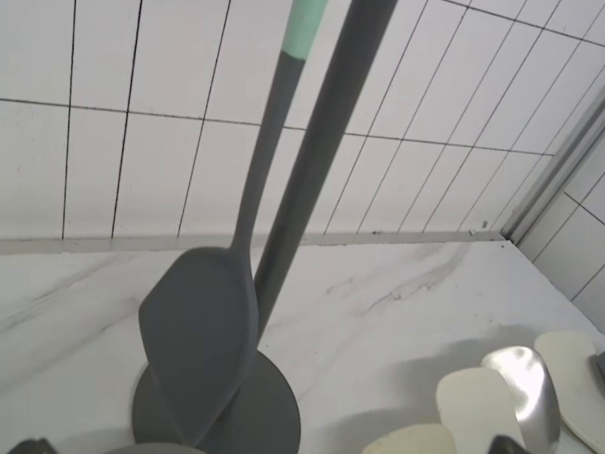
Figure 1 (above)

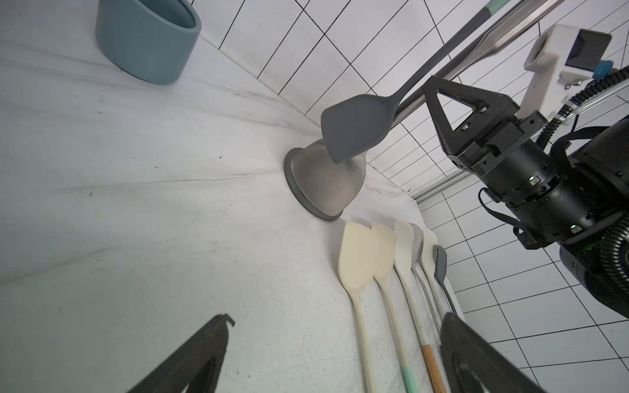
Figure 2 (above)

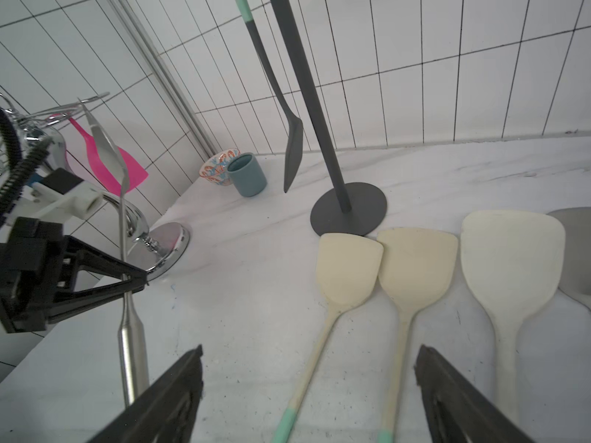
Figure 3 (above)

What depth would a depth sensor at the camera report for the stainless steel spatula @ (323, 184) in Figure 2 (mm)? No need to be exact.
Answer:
Depth: 328 mm.
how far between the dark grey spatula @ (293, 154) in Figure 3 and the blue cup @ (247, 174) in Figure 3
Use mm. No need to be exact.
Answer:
Approximately 218 mm.
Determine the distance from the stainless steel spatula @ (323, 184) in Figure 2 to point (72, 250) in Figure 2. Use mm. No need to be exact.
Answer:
It comes to 251 mm.
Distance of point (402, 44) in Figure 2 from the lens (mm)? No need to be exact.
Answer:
448 mm.
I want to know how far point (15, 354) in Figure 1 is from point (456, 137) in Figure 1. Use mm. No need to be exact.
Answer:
Roughly 557 mm in a straight line.
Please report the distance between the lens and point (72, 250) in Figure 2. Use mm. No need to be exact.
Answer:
I'd say 142 mm.
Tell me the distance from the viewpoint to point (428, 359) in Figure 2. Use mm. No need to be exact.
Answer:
Around 380 mm.
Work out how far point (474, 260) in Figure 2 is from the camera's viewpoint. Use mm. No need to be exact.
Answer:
Point (474, 260) in Figure 2 sits about 703 mm away.
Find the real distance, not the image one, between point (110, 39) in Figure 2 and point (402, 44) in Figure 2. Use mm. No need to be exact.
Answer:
About 458 mm.
